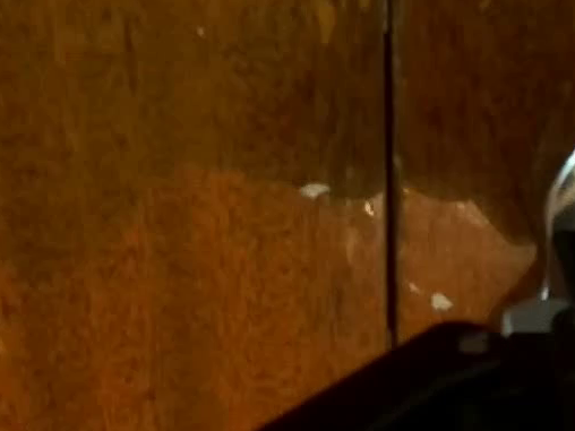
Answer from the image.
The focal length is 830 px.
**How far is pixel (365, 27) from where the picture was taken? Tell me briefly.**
Its depth is about 16.8 centimeters.

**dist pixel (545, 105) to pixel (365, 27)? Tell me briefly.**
They're about 4.2 centimeters apart.

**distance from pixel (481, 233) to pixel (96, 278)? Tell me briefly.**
About 8.6 centimeters, straight-line.

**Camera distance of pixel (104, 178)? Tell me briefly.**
It's roughly 18.5 centimeters from the lens.

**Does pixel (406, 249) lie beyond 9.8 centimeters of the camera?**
Yes.

